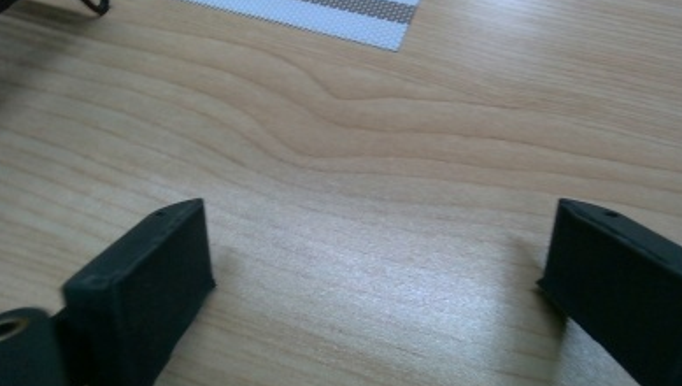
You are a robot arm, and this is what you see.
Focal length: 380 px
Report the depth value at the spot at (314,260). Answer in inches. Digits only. 4.0
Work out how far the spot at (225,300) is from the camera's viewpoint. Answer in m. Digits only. 0.098
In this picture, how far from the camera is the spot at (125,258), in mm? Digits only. 61
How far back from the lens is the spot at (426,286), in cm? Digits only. 9.9
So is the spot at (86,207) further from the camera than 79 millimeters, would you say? Yes.
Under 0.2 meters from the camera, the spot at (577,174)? Yes.
